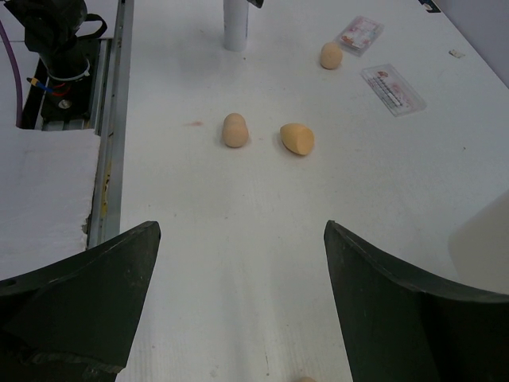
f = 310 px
Wider than 0.081 m? I mean the sponges at (235, 130). (Y/N)

N

How far is it from the bottle at (235, 24) over to the sponges at (235, 130)?

0.238 m

Which one is deeper in the image, the sponges at (235, 130) or the bottle at (235, 24)?

the bottle

Where along the depth axis is the metal rail at (108, 119), counting from the camera?

0.495 m

